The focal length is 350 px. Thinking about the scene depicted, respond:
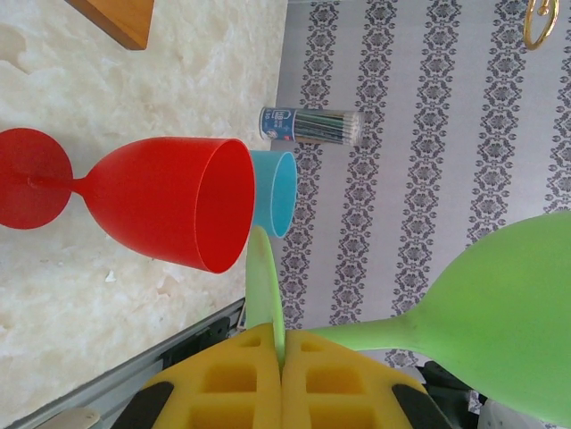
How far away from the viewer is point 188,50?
0.441 metres

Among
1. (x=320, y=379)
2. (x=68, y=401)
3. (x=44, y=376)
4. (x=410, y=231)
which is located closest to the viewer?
(x=320, y=379)

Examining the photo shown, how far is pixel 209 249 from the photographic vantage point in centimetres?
23.4

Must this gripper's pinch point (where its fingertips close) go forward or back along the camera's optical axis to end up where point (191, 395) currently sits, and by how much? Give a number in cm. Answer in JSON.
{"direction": "back", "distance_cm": 3.4}

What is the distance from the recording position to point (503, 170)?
727mm

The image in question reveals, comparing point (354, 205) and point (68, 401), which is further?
point (354, 205)

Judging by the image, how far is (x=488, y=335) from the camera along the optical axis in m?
0.107

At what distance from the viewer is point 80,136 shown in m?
0.301

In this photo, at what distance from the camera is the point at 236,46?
570mm

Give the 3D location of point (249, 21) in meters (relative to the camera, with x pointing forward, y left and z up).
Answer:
(0.606, 0.052, 0.339)

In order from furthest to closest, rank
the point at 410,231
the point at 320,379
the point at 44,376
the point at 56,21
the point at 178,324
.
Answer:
the point at 410,231, the point at 178,324, the point at 44,376, the point at 56,21, the point at 320,379

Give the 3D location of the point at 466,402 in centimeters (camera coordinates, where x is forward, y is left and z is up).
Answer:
(46.1, -24.8, -24.6)

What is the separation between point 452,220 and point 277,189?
1.786 ft

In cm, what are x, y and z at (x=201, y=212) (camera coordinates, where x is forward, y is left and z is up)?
(24.9, 5.5, 0.4)

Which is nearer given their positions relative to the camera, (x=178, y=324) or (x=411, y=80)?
(x=178, y=324)

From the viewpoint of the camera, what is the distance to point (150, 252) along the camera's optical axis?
204 millimetres

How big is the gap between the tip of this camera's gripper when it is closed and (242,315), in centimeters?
65.5

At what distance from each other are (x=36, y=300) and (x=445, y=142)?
771 mm

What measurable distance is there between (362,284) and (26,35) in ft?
2.383

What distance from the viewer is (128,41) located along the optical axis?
0.323 m

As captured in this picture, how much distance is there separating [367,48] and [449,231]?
0.456 m

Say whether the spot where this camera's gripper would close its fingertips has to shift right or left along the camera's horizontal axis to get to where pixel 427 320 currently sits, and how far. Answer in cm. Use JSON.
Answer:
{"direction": "right", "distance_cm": 5.0}

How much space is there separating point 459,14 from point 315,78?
335mm

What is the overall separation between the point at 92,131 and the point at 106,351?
8.72 inches

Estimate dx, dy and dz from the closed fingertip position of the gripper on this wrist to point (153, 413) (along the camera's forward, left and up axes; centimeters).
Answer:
(-3.9, 2.1, 0.3)

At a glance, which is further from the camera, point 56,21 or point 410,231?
point 410,231

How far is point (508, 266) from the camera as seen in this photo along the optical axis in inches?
4.31
